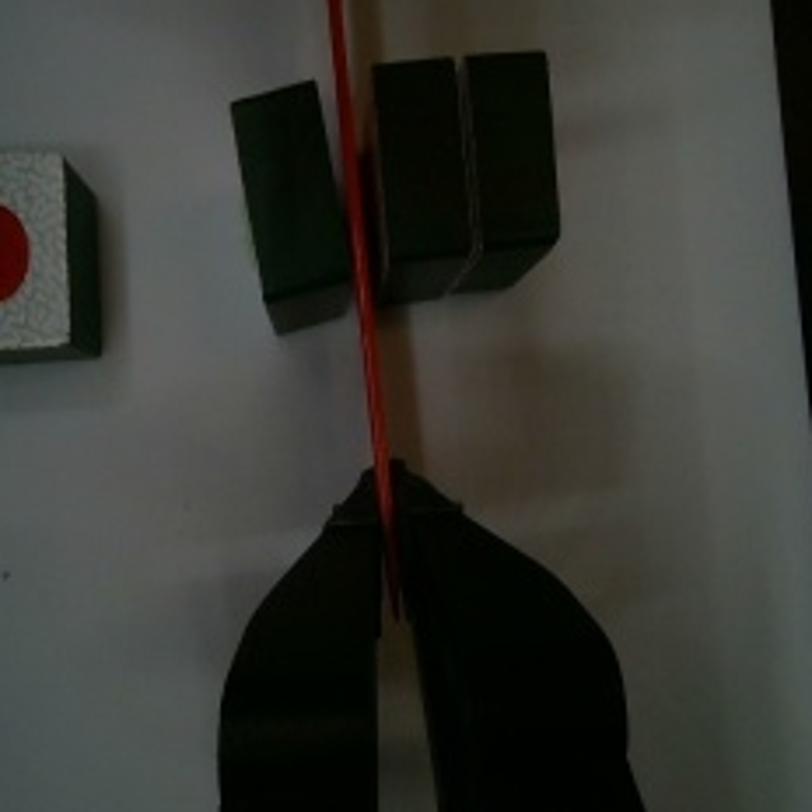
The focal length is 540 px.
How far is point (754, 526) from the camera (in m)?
0.163
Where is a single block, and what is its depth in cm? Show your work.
Position in the image: (278, 204)
Edges: (251, 214), (337, 199)
Span in the image = √((337 − 251)² + (214 − 199)²) = 87 px
Real span ≈ 1.9 cm
Depth = focal length × real span / span in the image = 540 × 1.9 / 87 = 11.8 cm
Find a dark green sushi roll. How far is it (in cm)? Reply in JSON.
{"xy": [512, 162], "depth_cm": 11.9}
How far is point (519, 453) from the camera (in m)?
0.157
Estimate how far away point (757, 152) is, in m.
0.154
